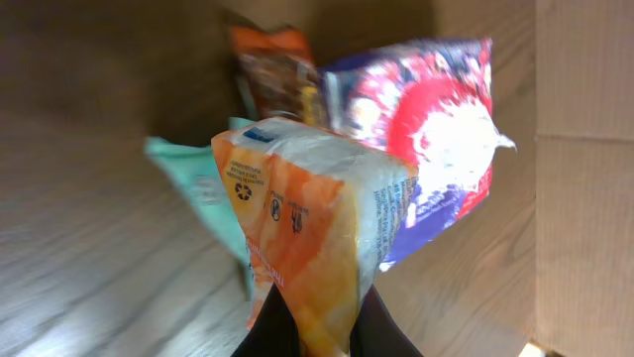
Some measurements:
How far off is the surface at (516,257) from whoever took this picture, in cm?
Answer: Depth: 44.7cm.
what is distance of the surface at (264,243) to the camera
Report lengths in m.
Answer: 0.079m or so.
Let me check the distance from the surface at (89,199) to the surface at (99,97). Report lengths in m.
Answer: Roughly 0.045m.
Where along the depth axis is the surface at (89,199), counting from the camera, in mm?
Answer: 140mm from the camera.
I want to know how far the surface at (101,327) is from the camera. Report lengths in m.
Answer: About 0.152m.
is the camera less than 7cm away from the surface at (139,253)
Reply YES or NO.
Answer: NO.
